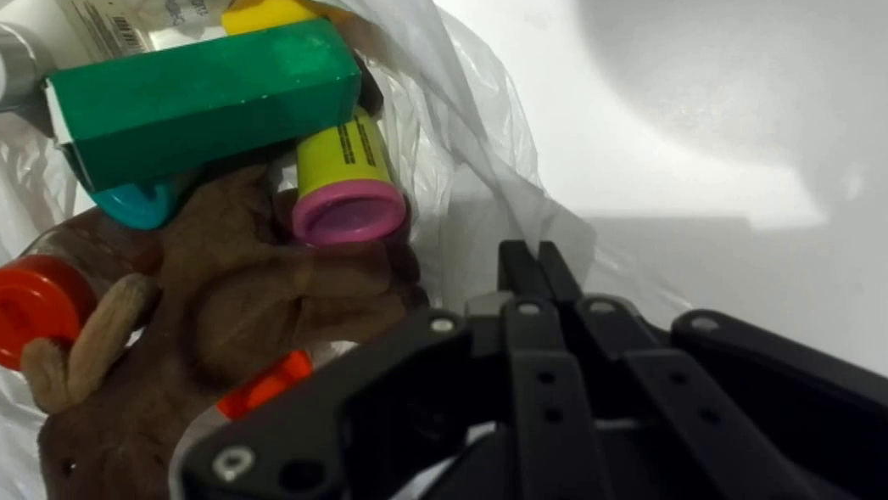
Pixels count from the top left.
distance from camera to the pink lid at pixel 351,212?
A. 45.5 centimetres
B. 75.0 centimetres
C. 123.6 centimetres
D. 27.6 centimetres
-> D
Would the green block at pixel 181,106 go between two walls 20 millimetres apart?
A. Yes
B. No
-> B
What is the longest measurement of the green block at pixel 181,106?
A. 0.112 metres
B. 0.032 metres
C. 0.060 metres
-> A
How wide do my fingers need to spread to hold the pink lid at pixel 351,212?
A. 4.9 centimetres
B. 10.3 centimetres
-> A
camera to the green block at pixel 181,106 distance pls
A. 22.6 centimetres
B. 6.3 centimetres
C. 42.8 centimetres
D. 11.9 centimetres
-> A
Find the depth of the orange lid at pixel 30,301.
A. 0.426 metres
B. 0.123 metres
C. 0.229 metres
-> C
